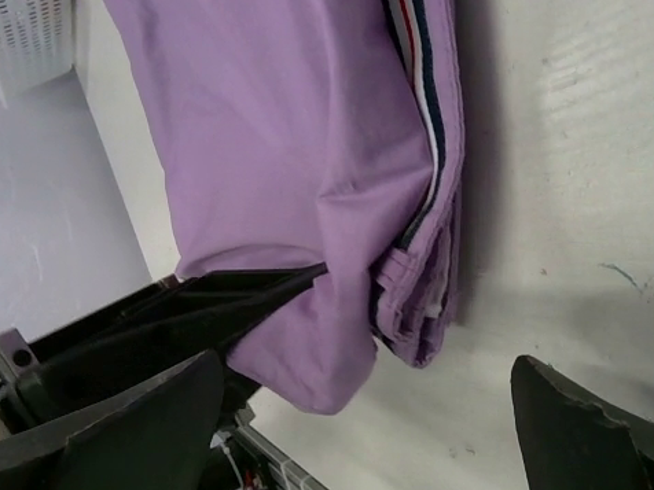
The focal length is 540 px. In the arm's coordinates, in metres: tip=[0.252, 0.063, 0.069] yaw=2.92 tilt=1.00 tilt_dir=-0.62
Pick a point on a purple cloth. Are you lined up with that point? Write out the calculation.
Purple cloth: pixel (283, 183)
Going straight down, the gripper lands at: (513, 306)
Gap right in the picture ≈ -0.118 m
Gap up in the picture ≈ 0.013 m
Picture right, in the arm's axes = (cos(yaw), sin(yaw)) = (cos(2.92), sin(2.92)) = (-0.976, 0.220)
Picture up, in the arm's axes = (-sin(yaw), cos(yaw)) = (-0.220, -0.976)
Move = gap right * picture right + gap up * picture up = -0.118 * (-0.976, 0.220) + 0.013 * (-0.220, -0.976) = (0.112, -0.039) m
Goal = tip + move = (0.252, 0.063) + (0.112, -0.039) = (0.364, 0.024) m
Distance to move = sqrt(0.112^2 + (-0.039)^2) = 0.119 m
Lined up (within 0.02 m)? 0.119 >= 0.02, so no
